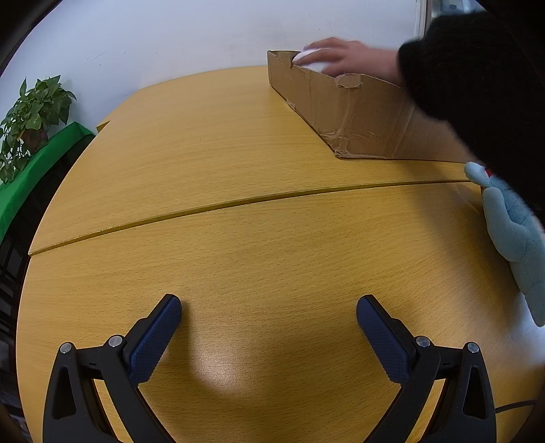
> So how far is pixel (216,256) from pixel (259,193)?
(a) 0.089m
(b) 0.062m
b
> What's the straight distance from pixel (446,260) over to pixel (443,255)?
0.005m
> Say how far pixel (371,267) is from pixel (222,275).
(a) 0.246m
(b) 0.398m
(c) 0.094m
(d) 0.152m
c
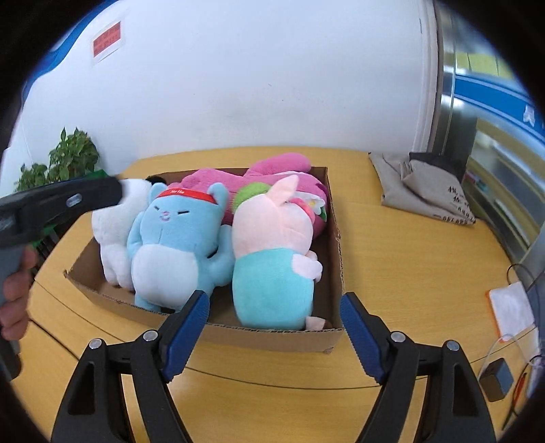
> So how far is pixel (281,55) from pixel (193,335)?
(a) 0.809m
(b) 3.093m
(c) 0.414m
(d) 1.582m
a
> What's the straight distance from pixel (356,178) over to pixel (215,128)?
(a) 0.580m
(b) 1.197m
a
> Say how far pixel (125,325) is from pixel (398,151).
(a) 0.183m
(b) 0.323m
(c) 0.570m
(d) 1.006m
d
